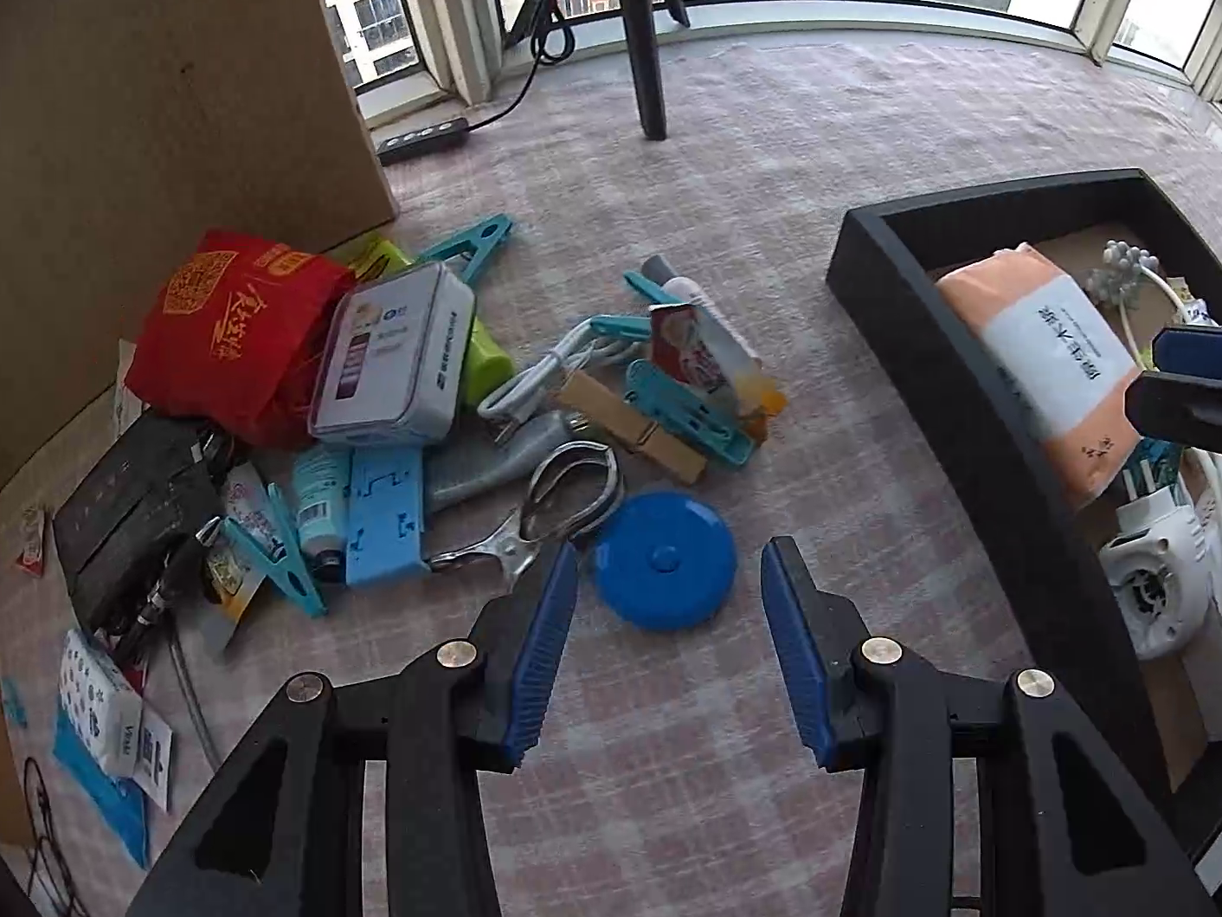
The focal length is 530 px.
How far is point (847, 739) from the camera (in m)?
0.063
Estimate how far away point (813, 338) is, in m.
0.233
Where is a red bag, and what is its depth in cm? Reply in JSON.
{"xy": [234, 337], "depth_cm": 16.6}
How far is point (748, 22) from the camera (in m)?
0.374
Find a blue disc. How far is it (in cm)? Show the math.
Position in the image: (666, 552)
Endpoints: (601, 533), (728, 592)
Span in pixels = sqrt((728 - 601)^2 + (592 - 533)^2) = 140 px
Real span: about 4.8 cm
Depth = focal length * real span / span in pixels = 530 * 4.8 / 140 = 18.2 cm
